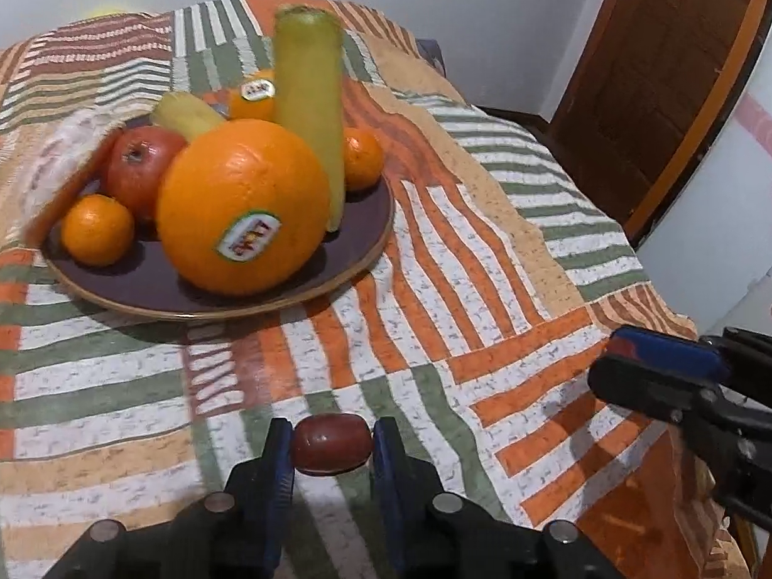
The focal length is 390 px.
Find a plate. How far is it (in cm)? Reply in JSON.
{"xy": [159, 295], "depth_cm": 13.8}
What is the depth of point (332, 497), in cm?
12.0
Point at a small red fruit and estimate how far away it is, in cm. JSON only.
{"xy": [332, 444], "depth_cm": 11.3}
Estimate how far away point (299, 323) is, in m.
0.155
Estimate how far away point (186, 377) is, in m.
0.136
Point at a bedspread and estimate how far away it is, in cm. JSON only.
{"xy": [492, 229], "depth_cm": 21.8}
